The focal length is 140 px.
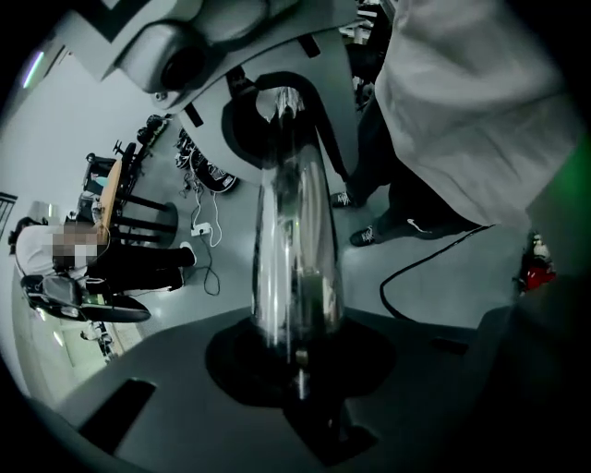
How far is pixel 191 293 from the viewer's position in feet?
3.694

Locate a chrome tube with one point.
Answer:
[295, 250]

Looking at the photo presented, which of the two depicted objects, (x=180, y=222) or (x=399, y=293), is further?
(x=180, y=222)

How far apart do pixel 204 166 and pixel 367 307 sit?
5.426 ft

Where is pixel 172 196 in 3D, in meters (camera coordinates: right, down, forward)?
(-1.495, -0.452, 1.349)

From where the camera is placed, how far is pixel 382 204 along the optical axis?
0.886m

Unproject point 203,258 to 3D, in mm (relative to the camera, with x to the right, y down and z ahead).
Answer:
(-830, 226, 1128)

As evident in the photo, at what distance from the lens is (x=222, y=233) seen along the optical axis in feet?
3.656

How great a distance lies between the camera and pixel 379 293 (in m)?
0.819

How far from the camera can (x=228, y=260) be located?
1070 millimetres

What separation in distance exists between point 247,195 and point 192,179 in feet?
2.626

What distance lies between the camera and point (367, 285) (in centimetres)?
84.4

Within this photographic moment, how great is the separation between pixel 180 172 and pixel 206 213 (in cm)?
85.8

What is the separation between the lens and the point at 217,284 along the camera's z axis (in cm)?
107.1

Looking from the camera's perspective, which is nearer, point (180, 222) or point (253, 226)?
point (253, 226)

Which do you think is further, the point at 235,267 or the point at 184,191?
the point at 184,191

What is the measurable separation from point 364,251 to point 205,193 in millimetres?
1480

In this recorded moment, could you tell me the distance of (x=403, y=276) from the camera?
79.7cm
